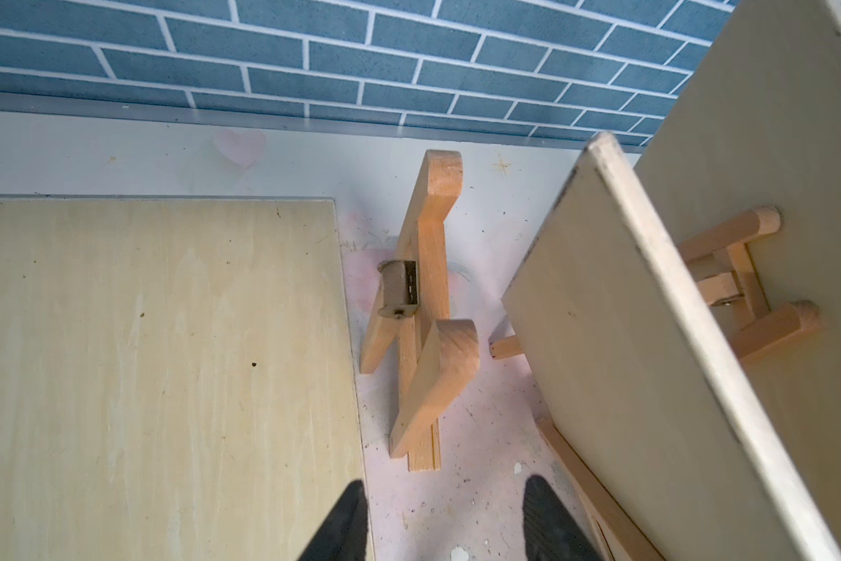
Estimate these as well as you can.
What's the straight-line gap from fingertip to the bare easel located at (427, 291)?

3 inches

